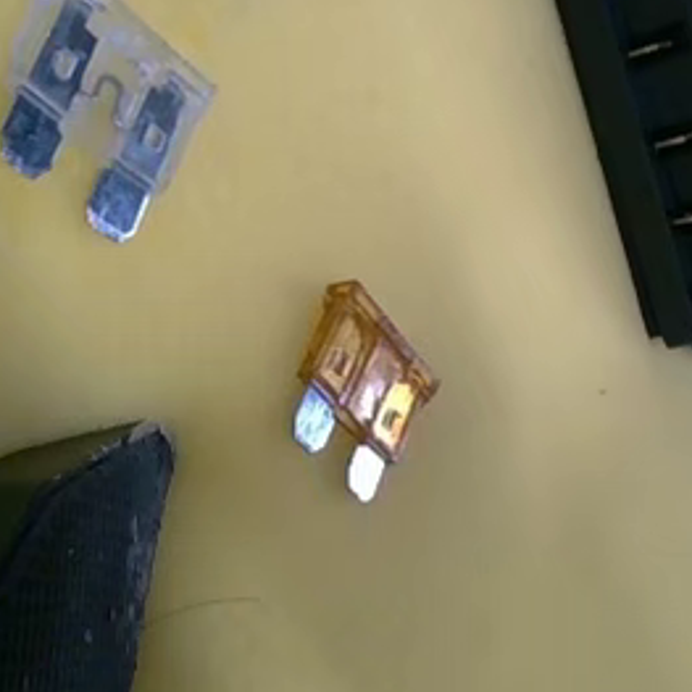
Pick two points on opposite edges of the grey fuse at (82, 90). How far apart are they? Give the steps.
Real size ≈ 1.8 cm
Opposite edges: (17, 41), (178, 163)
Apparent size = √((178 - 17)² + (163 - 41)²) = 202 px
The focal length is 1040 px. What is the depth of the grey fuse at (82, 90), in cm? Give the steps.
Distance = focal length × real size / apparent size = 1040 × 1.8 / 202 = 9.3 cm
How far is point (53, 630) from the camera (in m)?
0.07
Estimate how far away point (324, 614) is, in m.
0.11
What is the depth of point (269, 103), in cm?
11.7
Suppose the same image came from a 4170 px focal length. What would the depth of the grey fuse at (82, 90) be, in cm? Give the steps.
Distance = focal length × real size / apparent size = 4170 × 1.8 / 202 = 37.2 cm
